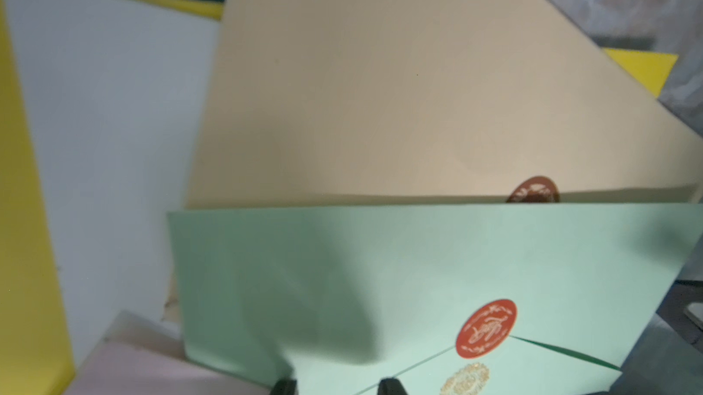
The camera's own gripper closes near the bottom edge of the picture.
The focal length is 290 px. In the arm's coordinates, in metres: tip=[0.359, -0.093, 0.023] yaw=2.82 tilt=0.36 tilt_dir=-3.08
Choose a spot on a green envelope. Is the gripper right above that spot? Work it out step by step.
Green envelope: at (341, 297)
Going straight down, the gripper lands at: (325, 359)
Gap right in the picture ≈ 0.006 m
Gap up in the picture ≈ 0.024 m
Picture right, in the arm's axes = (cos(yaw), sin(yaw)) = (cos(2.82), sin(2.82)) = (-0.949, 0.316)
Picture up, in the arm's axes = (-sin(yaw), cos(yaw)) = (-0.316, -0.949)
Move = gap right × picture right + gap up × picture up = 0.006 × (-0.949, 0.316) + 0.024 × (-0.316, -0.949) = (-0.013, -0.021) m
New position = tip + move = (0.359, -0.093) + (-0.013, -0.021) = (0.346, -0.114) m
Length of the move = √((-0.013)² + (-0.021)²) = 0.025 m
Lined up (within 0.02 m)? 0.025 ≥ 0.02, so no
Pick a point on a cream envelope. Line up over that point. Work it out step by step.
Cream envelope: at (401, 81)
Going straight down, the gripper lands at: (325, 359)
Gap right in the picture ≈ 0.022 m
Gap up in the picture ≈ 0.088 m
Picture right, in the arm's axes = (cos(yaw), sin(yaw)) = (cos(2.82), sin(2.82)) = (-0.949, 0.316)
Picture up, in the arm's axes = (-sin(yaw), cos(yaw)) = (-0.316, -0.949)
Move = gap right × picture right + gap up × picture up = 0.022 × (-0.949, 0.316) + 0.088 × (-0.316, -0.949) = (-0.049, -0.077) m
New position = tip + move = (0.359, -0.093) + (-0.049, -0.077) = (0.310, -0.170) m
Length of the move = √((-0.049)² + (-0.077)²) = 0.091 m
Lined up before moving (within 0.02 m)? 0.091 ≥ 0.02, so no
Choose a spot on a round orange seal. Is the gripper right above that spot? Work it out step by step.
Round orange seal: at (488, 326)
Going straight down, the gripper lands at: (325, 359)
Gap right in the picture ≈ 0.072 m
Gap up in the picture ≈ 0.000 m
Picture right, in the arm's axes = (cos(yaw), sin(yaw)) = (cos(2.82), sin(2.82)) = (-0.949, 0.316)
Picture up, in the arm's axes = (-sin(yaw), cos(yaw)) = (-0.316, -0.949)
Move = gap right × picture right + gap up × picture up = 0.072 × (-0.949, 0.316) + 0.000 × (-0.316, -0.949) = (-0.068, 0.023) m
New position = tip + move = (0.359, -0.093) + (-0.068, 0.023) = (0.291, -0.070) m
Length of the move = √((-0.068)² + 0.023²) = 0.072 m
Lined up (within 0.02 m)? 0.072 ≥ 0.02, so no
